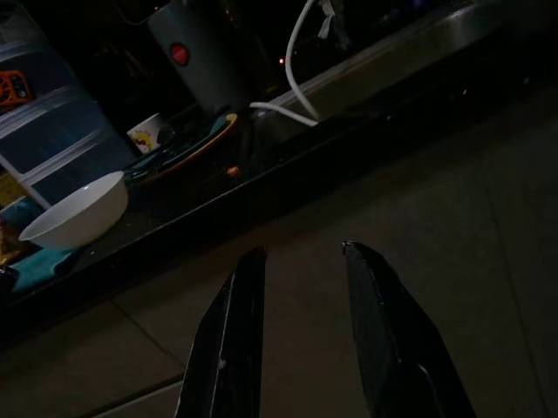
Q: If you measured straight from pixel x=33, y=264 to pixel x=404, y=248 with a ruler, what would you get? Roughly is fine.
A: 51 cm
Q: Does pixel x=492, y=122 lie farther from the camera than pixel x=25, y=77? Write 1 for yes and 0 for no.
A: 0
Q: Depth reading at pixel x=456, y=95? Roughly is fine.
A: 35 cm
